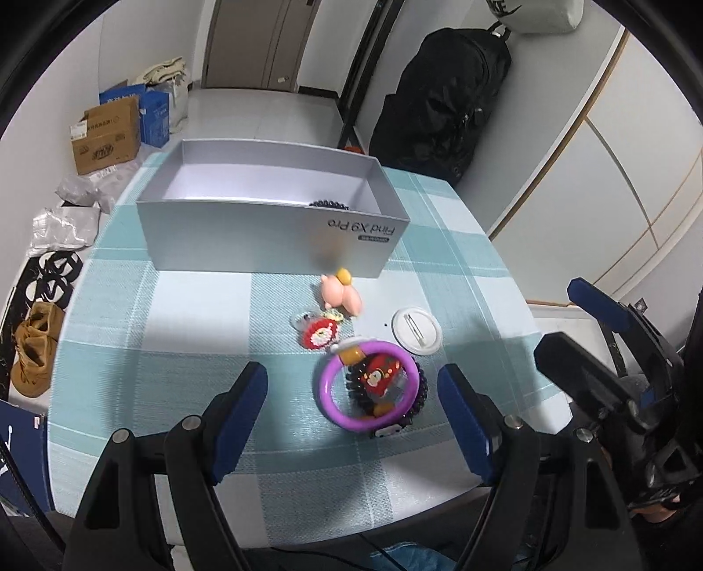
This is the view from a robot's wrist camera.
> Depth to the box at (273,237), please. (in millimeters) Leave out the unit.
164
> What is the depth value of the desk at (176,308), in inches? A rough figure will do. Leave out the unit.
6
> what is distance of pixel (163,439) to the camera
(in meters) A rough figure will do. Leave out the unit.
0.06
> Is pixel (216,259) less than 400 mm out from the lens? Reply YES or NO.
YES
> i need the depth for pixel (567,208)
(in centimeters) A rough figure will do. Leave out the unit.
43
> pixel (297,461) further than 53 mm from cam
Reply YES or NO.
YES
